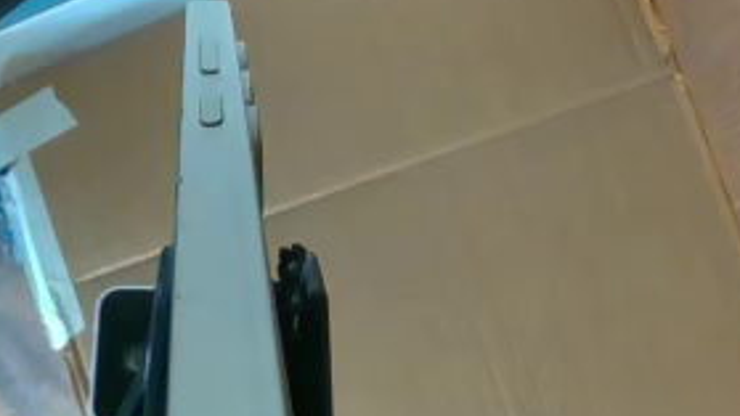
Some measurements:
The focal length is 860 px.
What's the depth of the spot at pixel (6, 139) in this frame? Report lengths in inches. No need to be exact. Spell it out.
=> Thirty-four inches
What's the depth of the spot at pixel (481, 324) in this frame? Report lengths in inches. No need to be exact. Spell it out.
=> Thirty-one inches
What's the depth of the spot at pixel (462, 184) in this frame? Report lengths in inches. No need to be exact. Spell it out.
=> Thirty-one inches
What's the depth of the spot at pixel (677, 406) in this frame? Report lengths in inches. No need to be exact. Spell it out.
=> Thirty inches
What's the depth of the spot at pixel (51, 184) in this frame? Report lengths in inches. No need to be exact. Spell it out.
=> Thirty-three inches
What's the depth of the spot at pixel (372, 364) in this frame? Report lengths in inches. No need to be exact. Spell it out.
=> Thirty-one inches
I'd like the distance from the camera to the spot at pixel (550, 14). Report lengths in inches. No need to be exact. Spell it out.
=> Thirty-one inches
